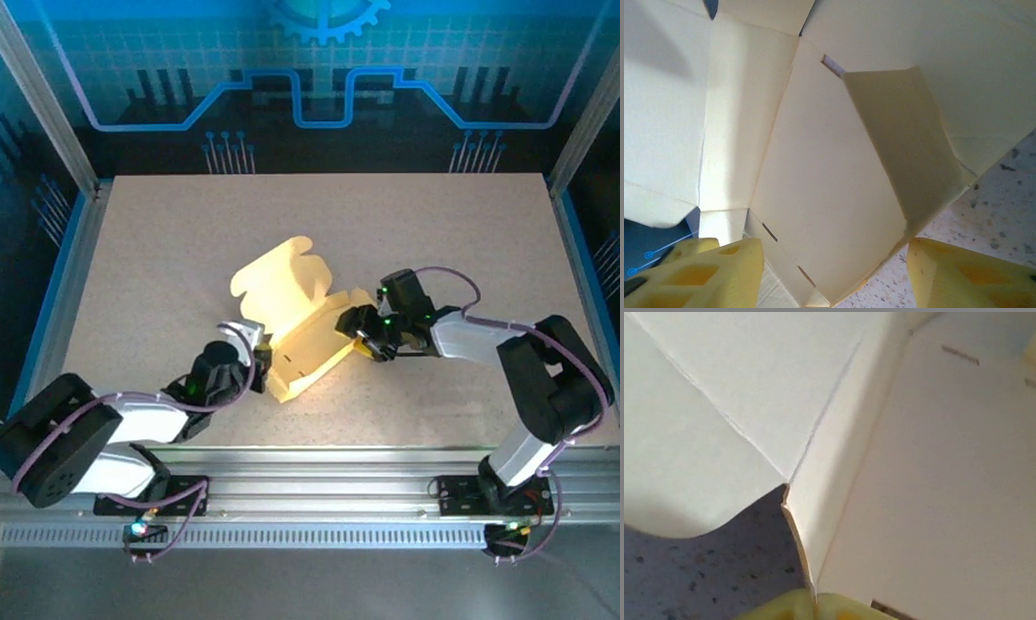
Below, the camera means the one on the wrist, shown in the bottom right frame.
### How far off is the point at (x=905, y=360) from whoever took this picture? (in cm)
Estimated at 21.2 cm.

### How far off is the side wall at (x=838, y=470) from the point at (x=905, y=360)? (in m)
Straight line: 0.091 m.

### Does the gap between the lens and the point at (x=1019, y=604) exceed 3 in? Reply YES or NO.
YES

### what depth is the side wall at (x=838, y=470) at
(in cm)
I'd estimate 14.5 cm.

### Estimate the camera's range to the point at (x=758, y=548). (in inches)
About 5.8 in from the camera.

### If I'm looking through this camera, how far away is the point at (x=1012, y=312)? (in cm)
About 24.5 cm from the camera.

